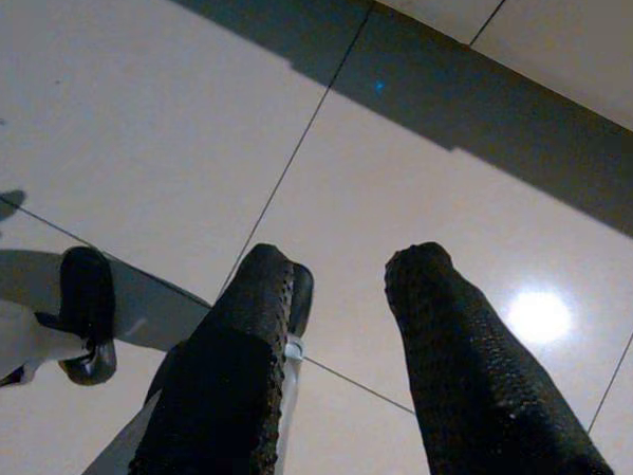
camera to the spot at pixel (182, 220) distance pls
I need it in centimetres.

Approximately 61.7 centimetres.

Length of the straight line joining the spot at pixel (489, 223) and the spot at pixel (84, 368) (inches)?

Approximately 24.2 inches.

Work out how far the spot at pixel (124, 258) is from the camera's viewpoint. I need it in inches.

Approximately 24.4 inches.

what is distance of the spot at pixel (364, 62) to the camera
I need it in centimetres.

Approximately 62.8 centimetres.

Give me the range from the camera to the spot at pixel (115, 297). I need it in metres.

Approximately 0.624 metres.

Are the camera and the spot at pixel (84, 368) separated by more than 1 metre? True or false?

False.

